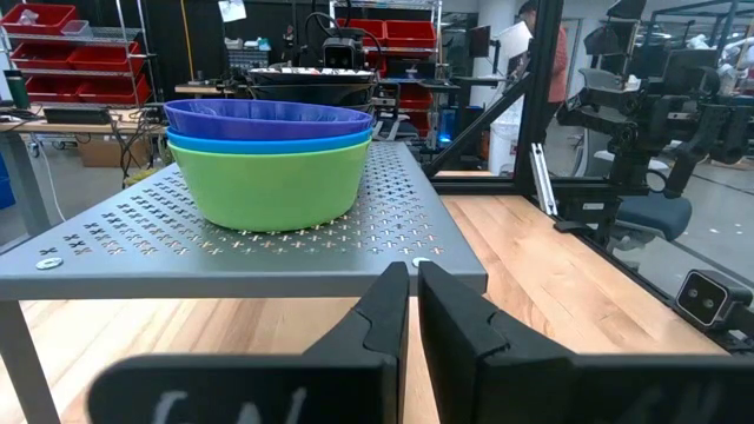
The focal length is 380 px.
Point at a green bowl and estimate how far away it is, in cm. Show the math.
Position in the image: (257, 192)
Opposite edges: (188, 188), (358, 184)
Span in the image = √((358 - 188)² + (188 - 184)²) = 170 px
Real span ≈ 9.3 cm
Depth = focal length × real span / span in the image = 380 × 9.3 / 170 = 20.8 cm
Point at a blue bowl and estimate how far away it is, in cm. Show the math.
Position in the image: (200, 145)
Opposite edges: (170, 141), (364, 142)
Span in the image = √((364 - 170)² + (142 - 141)²) = 194 px
Real span ≈ 9.7 cm
Depth = focal length × real span / span in the image = 380 × 9.7 / 194 = 19.0 cm
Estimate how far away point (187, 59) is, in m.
4.99
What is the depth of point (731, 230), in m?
2.95
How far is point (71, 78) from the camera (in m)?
4.82
